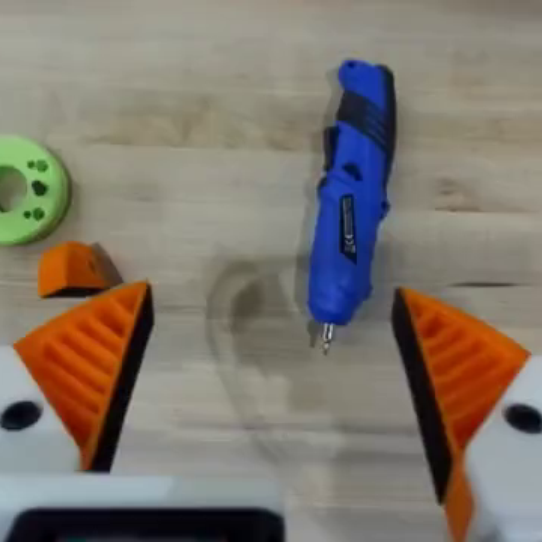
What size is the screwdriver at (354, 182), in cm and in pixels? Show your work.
True span ~ 19.9 cm
Endpoints: (339, 325), (368, 63)
Apparent span = sqrt((368 - 339)**2 + (325 - 63)**2) = 264 px
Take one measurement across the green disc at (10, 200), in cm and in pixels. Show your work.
True span ~ 8.7 cm
Endpoints: (10, 136), (10, 244)
Apparent span = 244 - 136 = 108 px
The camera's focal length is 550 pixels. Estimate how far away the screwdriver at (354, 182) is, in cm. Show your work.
Distance from the camera = focal length * true span / apparent span = 550 * 19.9 / 264 = 41.5 cm
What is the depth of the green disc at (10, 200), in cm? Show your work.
Distance from the camera = focal length * true span / apparent span = 550 * 8.7 / 108 = 44.3 cm
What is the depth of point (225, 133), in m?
0.455
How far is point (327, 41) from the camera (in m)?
0.458
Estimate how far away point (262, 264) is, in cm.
44.7
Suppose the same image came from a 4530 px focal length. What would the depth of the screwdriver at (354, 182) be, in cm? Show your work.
Distance from the camera = focal length * true span / apparent span = 4530 * 19.9 / 264 = 341.5 cm
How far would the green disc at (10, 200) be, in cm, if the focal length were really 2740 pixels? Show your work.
Distance from the camera = focal length * true span / apparent span = 2740 * 8.7 / 108 = 220.7 cm
